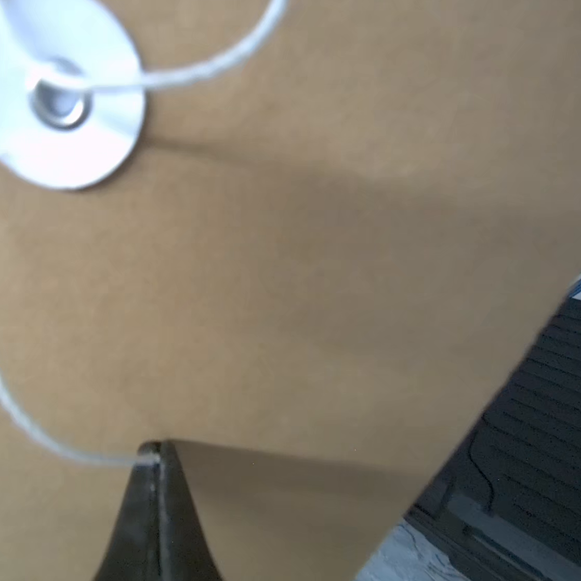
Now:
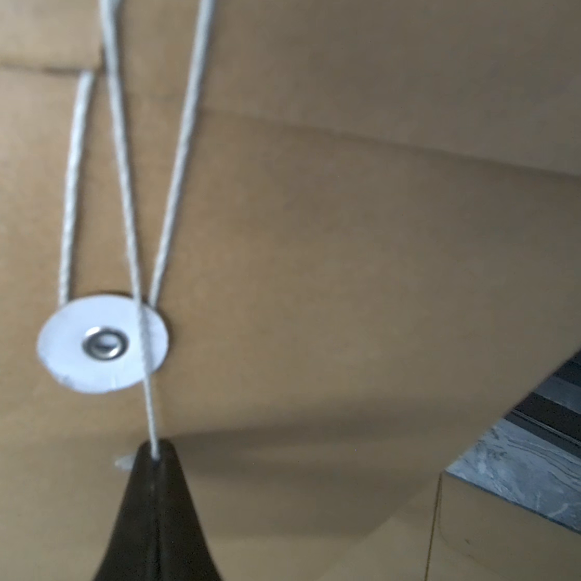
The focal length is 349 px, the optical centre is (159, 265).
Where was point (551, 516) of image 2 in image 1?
out of view
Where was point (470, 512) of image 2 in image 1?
out of view
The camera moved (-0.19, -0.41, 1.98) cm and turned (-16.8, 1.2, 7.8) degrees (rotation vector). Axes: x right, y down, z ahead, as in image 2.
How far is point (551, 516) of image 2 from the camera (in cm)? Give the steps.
Match in image 1: out of view, so can't triangulate
Depth by eye ≈ 26.3 cm
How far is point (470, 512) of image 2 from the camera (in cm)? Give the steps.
Match in image 1: out of view, so can't triangulate
Depth by eye ≈ 27.5 cm
